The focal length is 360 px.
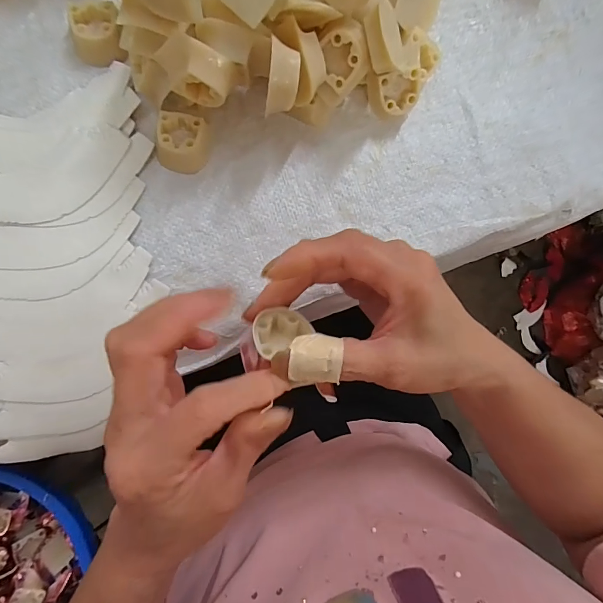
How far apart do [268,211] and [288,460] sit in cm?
20.5

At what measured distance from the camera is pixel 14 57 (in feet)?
0.830

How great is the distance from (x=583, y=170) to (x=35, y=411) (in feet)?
1.521

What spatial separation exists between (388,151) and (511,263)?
0.955 metres

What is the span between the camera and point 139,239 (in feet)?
0.838

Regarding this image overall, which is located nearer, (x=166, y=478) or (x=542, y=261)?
(x=166, y=478)

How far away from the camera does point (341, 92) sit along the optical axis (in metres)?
0.248

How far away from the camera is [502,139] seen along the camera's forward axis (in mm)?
297

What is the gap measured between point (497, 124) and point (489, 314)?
2.963 feet

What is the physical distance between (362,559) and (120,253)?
247 millimetres

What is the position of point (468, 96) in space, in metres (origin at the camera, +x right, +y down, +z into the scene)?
(0.138, -0.170, 0.297)

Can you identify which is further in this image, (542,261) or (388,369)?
(542,261)

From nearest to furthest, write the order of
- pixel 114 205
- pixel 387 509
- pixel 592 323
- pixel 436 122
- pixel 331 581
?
pixel 331 581
pixel 387 509
pixel 114 205
pixel 436 122
pixel 592 323

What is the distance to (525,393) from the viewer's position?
196mm

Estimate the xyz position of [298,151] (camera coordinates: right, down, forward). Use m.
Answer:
(-0.002, -0.116, 0.278)

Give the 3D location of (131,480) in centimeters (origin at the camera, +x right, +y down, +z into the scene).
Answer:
(-6.6, 7.0, 13.9)

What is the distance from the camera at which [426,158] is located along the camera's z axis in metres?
0.292

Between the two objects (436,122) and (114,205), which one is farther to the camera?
(436,122)

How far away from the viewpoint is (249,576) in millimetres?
216

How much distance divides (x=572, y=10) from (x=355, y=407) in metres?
0.414

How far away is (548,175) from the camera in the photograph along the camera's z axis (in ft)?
0.992

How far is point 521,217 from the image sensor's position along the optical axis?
0.981 ft

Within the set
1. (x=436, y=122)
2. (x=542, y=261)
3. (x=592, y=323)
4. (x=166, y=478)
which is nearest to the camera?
(x=166, y=478)
